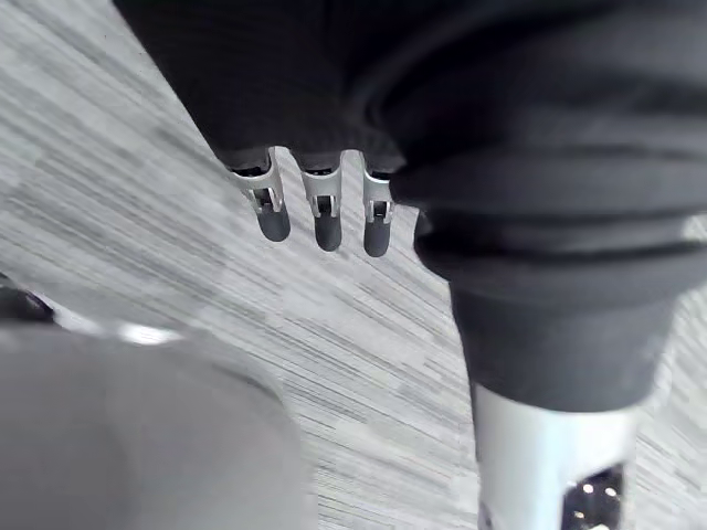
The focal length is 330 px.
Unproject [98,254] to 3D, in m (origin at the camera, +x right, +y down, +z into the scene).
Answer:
(-0.370, -0.035, 0.457)

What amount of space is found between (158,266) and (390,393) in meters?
0.491

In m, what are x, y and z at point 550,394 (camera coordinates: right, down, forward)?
(0.041, 0.025, 0.072)

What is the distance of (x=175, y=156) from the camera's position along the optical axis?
494 millimetres

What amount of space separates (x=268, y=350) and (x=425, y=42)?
576 millimetres

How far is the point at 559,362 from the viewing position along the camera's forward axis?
6.7 cm

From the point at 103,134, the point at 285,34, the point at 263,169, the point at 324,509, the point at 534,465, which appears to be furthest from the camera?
the point at 324,509

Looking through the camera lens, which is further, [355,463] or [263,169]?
[355,463]

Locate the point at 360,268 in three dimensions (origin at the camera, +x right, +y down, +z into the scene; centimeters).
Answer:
(-0.7, -2.0, 65.2)

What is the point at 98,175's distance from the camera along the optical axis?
45.5 centimetres

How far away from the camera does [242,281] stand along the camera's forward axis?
0.547 metres

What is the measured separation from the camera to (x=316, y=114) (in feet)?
0.247

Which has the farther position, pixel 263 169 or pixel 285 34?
pixel 263 169

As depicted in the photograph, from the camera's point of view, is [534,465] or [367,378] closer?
[534,465]

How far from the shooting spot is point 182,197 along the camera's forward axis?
1.642ft

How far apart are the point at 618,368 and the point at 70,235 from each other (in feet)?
1.941

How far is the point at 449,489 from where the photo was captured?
77.4 centimetres

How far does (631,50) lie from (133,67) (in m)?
0.623

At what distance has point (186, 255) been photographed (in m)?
0.506

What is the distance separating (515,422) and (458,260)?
1.77 inches

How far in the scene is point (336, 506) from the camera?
649 mm

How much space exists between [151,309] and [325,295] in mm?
276

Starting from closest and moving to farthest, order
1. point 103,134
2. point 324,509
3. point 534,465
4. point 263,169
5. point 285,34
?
point 285,34 < point 534,465 < point 263,169 < point 103,134 < point 324,509
